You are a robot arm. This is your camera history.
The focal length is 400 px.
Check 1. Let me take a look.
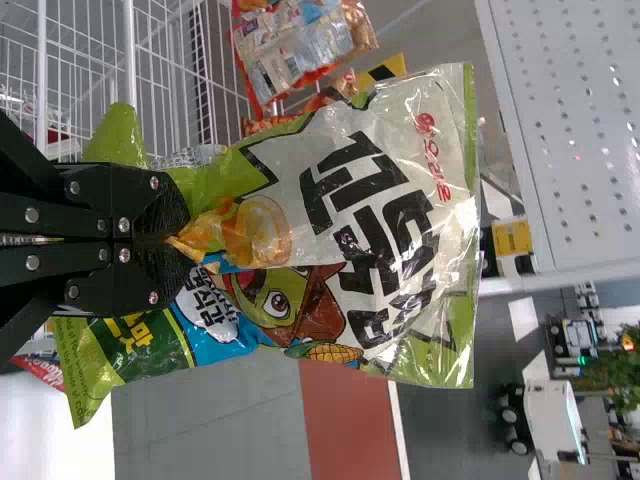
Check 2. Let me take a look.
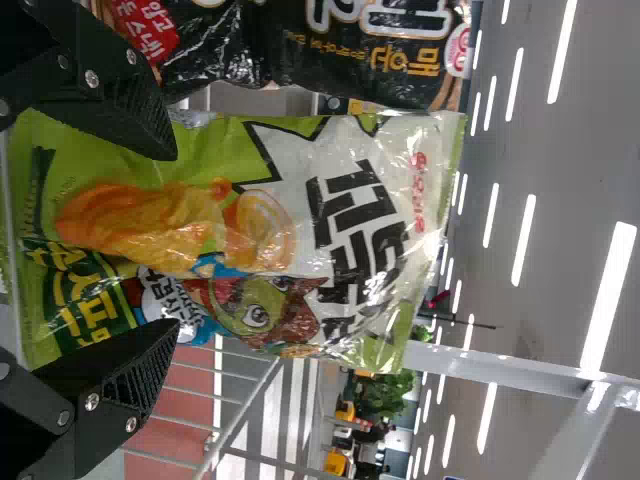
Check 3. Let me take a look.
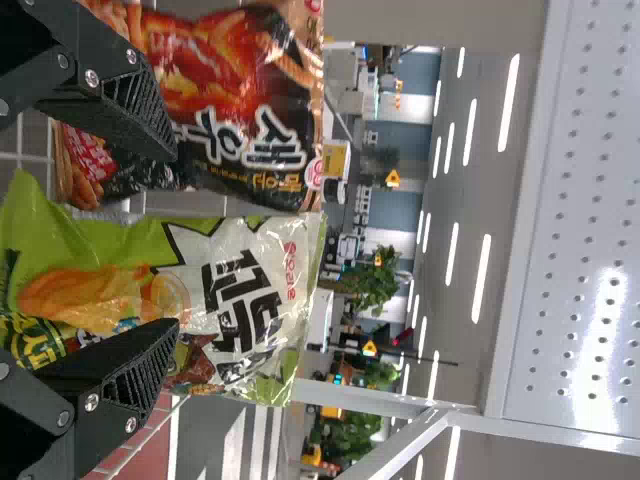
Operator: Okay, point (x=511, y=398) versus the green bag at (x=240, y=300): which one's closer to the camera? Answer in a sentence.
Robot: The green bag at (x=240, y=300) is the nearer one.
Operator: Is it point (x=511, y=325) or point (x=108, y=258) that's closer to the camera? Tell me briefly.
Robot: Point (x=108, y=258), it seems.
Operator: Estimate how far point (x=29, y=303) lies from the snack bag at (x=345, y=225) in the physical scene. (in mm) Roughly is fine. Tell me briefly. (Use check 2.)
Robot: Somewhere around 150 millimetres.
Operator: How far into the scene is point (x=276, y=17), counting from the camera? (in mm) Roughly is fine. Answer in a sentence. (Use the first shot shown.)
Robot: The depth is 600 millimetres.
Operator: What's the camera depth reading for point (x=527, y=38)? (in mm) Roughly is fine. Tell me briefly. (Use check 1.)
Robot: 444 millimetres.
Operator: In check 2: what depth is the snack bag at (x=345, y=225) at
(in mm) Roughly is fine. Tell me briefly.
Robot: Estimated at 196 millimetres.
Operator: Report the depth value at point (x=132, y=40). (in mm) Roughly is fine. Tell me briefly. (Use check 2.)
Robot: Maybe 186 millimetres.
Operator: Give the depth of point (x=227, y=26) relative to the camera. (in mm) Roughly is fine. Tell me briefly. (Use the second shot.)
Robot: 196 millimetres, roughly.
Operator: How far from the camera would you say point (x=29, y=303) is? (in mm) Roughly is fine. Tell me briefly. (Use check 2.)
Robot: Roughly 177 millimetres.
